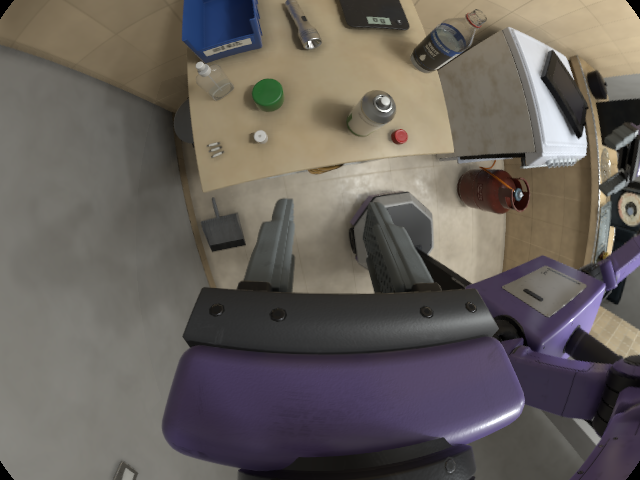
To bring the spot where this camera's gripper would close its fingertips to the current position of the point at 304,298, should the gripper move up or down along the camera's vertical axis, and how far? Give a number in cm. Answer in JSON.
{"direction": "down", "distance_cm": 3.1}

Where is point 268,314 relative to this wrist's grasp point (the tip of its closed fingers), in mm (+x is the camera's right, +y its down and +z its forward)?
(-20, 34, -92)

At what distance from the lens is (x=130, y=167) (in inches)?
29.21

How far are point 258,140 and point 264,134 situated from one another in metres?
0.017

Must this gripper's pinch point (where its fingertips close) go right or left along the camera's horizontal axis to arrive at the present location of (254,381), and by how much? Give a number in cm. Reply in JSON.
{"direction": "left", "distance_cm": 2.1}

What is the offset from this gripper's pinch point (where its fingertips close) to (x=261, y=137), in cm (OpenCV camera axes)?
(-12.4, -19.3, 27.9)

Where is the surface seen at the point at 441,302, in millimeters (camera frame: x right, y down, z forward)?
(39, 20, 66)

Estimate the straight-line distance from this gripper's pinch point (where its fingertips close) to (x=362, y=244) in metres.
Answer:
1.119

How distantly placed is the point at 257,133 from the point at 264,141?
2.4cm

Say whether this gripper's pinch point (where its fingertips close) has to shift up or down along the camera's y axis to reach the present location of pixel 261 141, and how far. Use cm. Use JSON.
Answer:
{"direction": "up", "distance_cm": 18.5}

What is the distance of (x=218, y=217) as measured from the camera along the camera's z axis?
131.9 cm

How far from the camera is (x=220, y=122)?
0.441 meters

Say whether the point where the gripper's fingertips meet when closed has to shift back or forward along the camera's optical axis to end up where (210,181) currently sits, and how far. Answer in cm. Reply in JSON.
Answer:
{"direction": "forward", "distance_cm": 32.0}

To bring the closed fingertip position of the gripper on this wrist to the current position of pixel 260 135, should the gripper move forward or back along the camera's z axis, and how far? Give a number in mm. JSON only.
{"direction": "forward", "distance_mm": 278}

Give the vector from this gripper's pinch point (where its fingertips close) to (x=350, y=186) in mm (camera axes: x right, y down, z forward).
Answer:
(179, -311, 1239)

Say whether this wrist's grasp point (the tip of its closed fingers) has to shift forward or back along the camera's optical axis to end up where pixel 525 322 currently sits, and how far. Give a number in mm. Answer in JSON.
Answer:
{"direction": "forward", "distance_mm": 129}

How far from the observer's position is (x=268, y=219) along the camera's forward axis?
4.594 feet

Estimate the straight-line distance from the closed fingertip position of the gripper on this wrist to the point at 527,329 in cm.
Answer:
39.9

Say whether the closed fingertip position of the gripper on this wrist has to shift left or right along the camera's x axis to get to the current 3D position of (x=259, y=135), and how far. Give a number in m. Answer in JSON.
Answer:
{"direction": "left", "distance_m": 0.128}

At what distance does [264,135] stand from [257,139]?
0.016m
